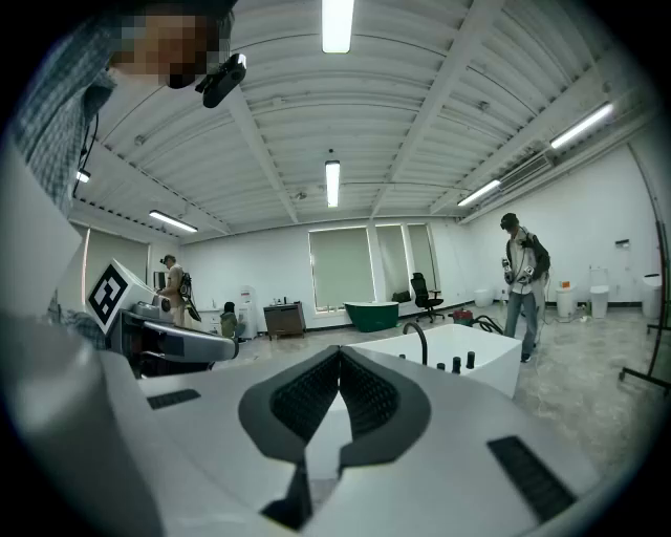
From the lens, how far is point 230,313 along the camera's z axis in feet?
9.75

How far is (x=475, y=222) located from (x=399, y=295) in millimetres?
3221

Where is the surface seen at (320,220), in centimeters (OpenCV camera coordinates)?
(-45.2, -118.8, 385.3)

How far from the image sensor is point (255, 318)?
3.62 meters

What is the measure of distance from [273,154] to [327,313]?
3.43m

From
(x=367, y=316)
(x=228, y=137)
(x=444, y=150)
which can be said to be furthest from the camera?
(x=367, y=316)

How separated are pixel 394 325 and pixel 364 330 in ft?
2.31

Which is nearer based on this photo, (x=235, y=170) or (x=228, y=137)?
(x=228, y=137)

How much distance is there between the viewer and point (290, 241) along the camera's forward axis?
396.6 cm

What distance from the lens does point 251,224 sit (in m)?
3.77

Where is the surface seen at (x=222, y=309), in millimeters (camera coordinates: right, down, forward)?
(-2800, 1017, 3262)

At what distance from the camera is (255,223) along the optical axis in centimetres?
378.0

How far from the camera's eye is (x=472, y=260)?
4.03 meters

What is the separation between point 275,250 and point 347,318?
2.54 meters

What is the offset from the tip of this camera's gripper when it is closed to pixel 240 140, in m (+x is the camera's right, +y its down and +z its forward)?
(-1.182, -1.613, 1.315)

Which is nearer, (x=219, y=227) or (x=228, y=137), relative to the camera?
(x=228, y=137)

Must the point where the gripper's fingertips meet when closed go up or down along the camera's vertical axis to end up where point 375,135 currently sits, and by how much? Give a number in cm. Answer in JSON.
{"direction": "up", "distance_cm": 178.4}

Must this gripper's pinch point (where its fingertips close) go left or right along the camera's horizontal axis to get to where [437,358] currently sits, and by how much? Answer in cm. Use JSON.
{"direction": "right", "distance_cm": 92.2}

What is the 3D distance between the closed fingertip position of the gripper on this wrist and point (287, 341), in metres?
3.58

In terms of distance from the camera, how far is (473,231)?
3899 mm

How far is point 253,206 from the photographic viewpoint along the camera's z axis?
302.4 cm

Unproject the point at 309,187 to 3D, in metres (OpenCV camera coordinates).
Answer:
(-0.484, -1.375, 2.488)

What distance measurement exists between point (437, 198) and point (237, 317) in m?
5.84

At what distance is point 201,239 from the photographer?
362.9cm

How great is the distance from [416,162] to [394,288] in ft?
9.89

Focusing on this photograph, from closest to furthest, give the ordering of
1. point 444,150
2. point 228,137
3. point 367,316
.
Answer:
point 228,137 → point 444,150 → point 367,316

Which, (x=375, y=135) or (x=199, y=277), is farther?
(x=199, y=277)
